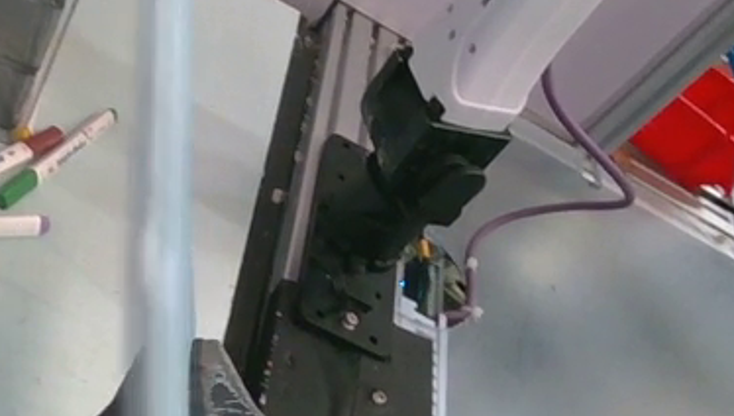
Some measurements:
Check: the surface at (570, 52) nearer than 1600 mm to camera? Write 1 for yes and 0 for no.
1
quick q: the surface at (509, 183) under 500 mm from the cam? Write 1 for yes and 0 for no.
0
What's the distance to the surface at (314, 244) from the camera position? Roughly is fine.
Measured from the camera, the surface at (314, 244) is 586 mm away.
Give me the depth of the surface at (521, 124). Roughly is fine.
In camera coordinates, the surface at (521, 124) has a depth of 888 mm.
Camera distance of the surface at (715, 277)? Roughly is fine.
Looking through the camera, the surface at (715, 277) is about 909 mm away.
The surface at (524, 2) — depth? Roughly is fine.
From where the picture was taken, the surface at (524, 2) is about 464 mm away.
